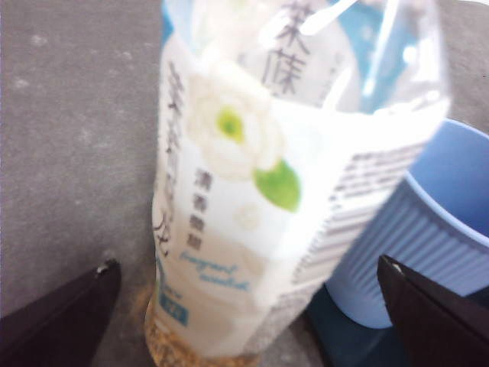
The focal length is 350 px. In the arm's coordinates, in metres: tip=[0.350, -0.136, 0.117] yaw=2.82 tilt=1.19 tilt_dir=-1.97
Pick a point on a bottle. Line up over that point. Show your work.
Bottle: pixel (252, 191)
Where the gripper would land: (220, 364)
Offset right in the image: about -0.012 m (measured in the arm's xy plane; from this camera angle, the point appears right of the landing spot)
Offset up in the image: about -0.021 m (measured in the arm's xy plane; from this camera angle, the point appears above the landing spot)
Image right, in the arm's axes = (cos(yaw), sin(yaw)) = (cos(2.82), sin(2.82)) = (-0.949, 0.316)
Image up, in the arm's axes = (-sin(yaw), cos(yaw)) = (-0.316, -0.949)
Move = offset right * image right + offset up * image up = -0.012 * (-0.949, 0.316) + (-0.021) * (-0.316, -0.949) = (0.018, 0.016) m
Goal = tip + move = (0.350, -0.136) + (0.018, 0.016) = (0.368, -0.120) m
Distance to move = sqrt(0.018^2 + 0.016^2) = 0.024 m
Lined up before the move (within 0.02 m)? 0.024 >= 0.02, so no
